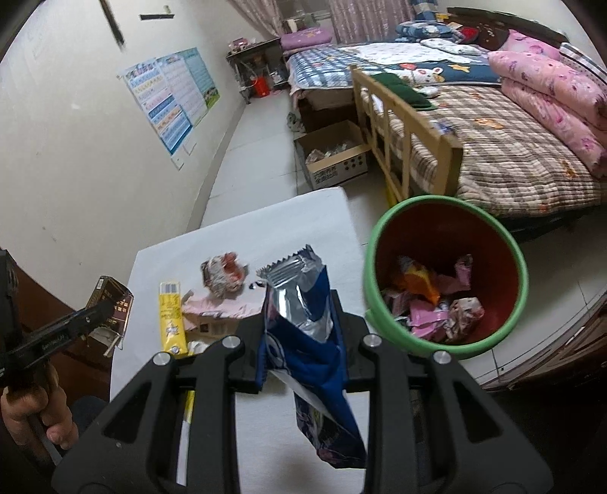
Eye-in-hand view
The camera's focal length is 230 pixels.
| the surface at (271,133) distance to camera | 1.738 metres |
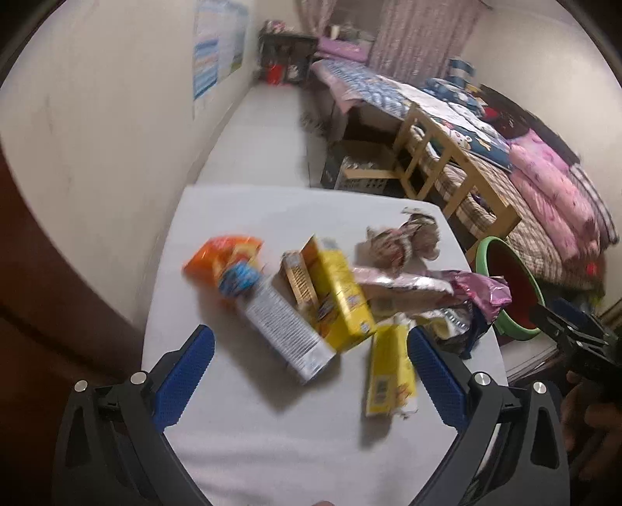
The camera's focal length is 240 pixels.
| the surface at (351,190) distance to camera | 1.110 metres |
